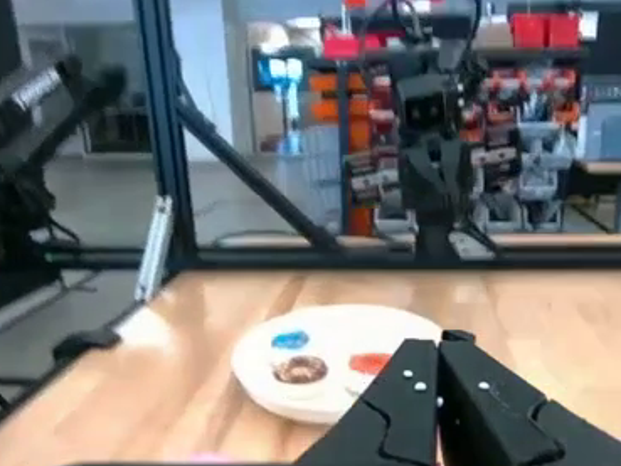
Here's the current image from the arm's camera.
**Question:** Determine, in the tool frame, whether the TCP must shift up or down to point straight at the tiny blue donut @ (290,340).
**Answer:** Down

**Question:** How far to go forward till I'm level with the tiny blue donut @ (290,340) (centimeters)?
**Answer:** 35.7 cm

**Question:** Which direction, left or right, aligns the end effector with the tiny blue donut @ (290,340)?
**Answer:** Left

